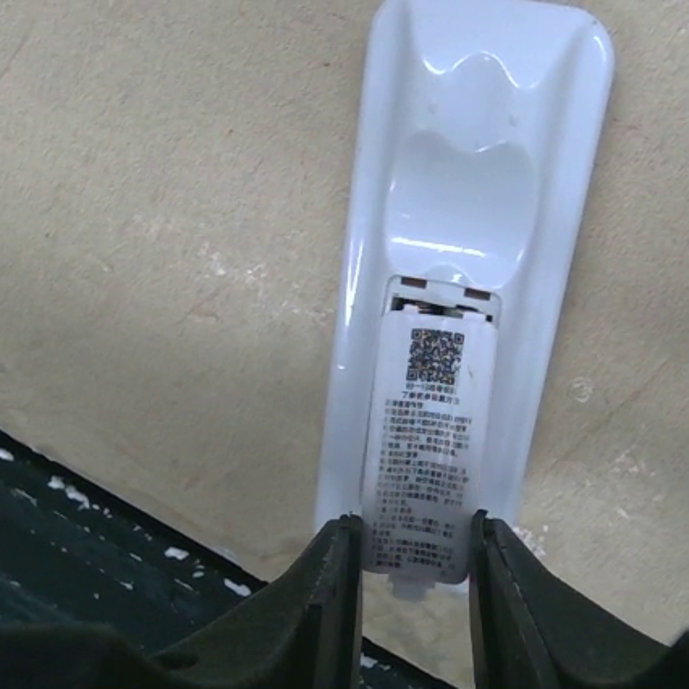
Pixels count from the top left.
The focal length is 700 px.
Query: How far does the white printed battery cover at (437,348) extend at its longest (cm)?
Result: around 5.4 centimetres
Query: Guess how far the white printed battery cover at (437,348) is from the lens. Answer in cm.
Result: around 13.9 centimetres
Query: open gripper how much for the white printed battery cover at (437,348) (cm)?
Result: around 2.3 centimetres
